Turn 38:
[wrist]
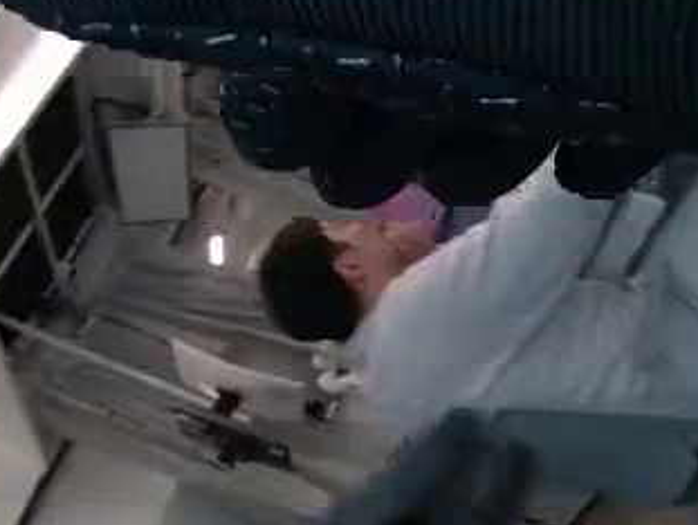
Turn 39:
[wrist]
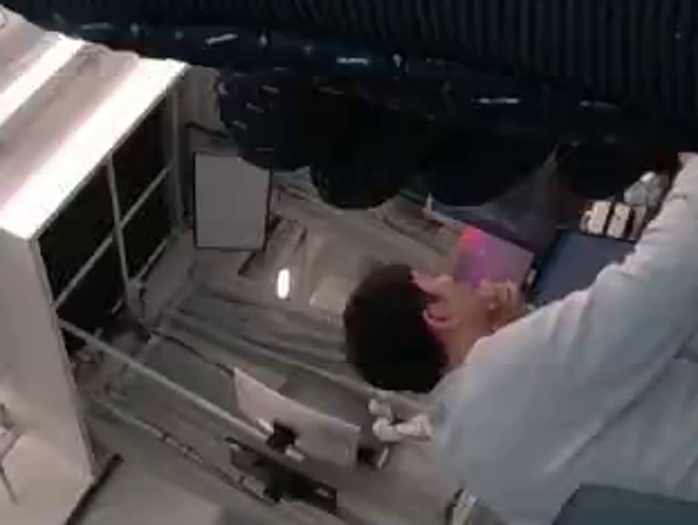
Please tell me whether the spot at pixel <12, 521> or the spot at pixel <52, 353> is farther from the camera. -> the spot at pixel <12, 521>
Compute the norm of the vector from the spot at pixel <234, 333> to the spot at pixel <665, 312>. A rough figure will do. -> 4.2 meters
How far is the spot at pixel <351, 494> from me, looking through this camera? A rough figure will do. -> 4.5 meters
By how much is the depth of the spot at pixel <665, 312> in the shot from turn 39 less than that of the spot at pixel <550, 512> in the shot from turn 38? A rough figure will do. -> 2.6 meters
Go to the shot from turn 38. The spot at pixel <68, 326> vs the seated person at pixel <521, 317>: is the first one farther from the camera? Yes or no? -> yes
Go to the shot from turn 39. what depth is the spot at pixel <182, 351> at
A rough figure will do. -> 5.2 meters
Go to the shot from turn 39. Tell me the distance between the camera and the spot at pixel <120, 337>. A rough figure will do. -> 5.1 meters
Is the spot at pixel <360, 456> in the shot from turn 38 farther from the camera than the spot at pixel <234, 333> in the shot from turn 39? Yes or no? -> no
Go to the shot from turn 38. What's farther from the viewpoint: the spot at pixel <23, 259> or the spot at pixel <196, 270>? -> the spot at pixel <196, 270>
